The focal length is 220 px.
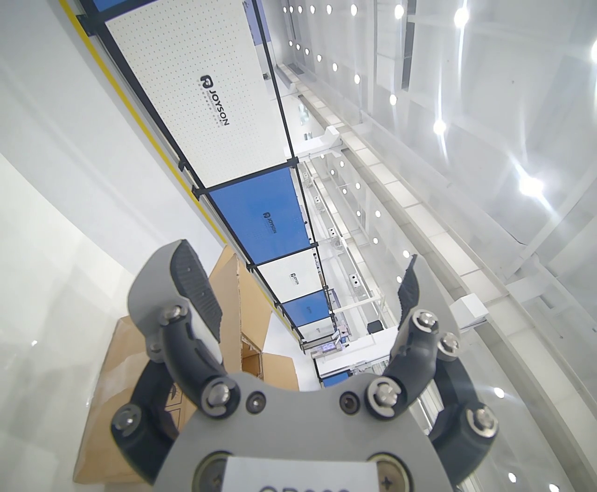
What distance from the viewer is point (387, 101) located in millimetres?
7158

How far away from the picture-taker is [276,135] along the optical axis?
7.141ft

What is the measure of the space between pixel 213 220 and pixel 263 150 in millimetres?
1041

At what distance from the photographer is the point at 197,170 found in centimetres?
224.4

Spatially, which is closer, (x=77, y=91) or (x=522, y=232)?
(x=77, y=91)

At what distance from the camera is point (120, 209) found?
1.275m

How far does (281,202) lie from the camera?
108.82 inches

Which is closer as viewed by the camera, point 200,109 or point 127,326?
point 127,326

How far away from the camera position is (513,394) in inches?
207.79

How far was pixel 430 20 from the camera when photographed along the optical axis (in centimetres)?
450.7

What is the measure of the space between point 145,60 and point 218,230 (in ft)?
5.554

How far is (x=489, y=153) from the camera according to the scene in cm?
500.1

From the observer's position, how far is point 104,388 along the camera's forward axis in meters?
0.312

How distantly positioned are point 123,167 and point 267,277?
263.9 cm

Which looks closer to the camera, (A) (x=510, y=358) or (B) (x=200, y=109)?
(B) (x=200, y=109)

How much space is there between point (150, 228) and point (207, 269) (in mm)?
759

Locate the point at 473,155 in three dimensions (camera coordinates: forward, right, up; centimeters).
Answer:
(539.7, 425.7, 228.5)

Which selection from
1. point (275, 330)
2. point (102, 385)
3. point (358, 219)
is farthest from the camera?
point (358, 219)

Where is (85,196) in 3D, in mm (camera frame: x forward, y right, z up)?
(1055, -1098, 250)

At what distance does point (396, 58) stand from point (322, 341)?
8049 mm

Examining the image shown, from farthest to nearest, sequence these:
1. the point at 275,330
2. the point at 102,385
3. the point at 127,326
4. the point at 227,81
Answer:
1. the point at 275,330
2. the point at 227,81
3. the point at 127,326
4. the point at 102,385

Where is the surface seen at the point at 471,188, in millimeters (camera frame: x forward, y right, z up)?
(5881, 4547, 1554)

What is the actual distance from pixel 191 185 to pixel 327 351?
18.796ft
